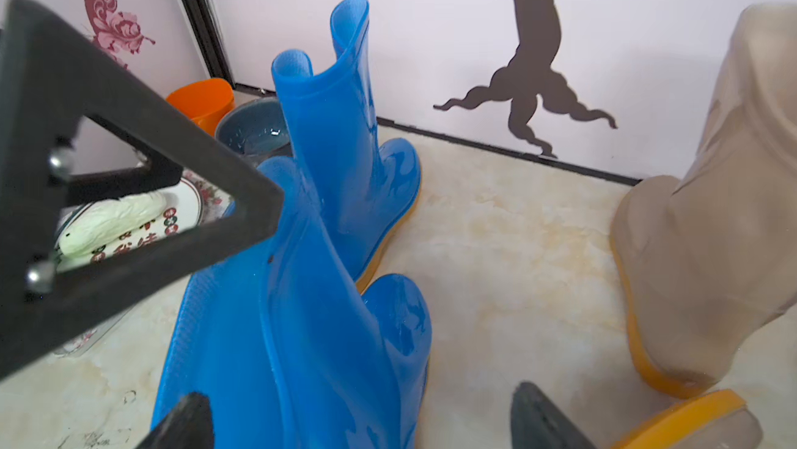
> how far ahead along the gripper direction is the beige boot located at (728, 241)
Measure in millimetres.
152
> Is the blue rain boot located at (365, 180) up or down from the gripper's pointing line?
down
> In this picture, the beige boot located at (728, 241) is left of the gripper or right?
right
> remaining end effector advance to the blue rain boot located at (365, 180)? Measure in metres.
0.289
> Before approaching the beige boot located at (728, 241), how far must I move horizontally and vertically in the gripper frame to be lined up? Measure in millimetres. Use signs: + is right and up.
[228, -60]
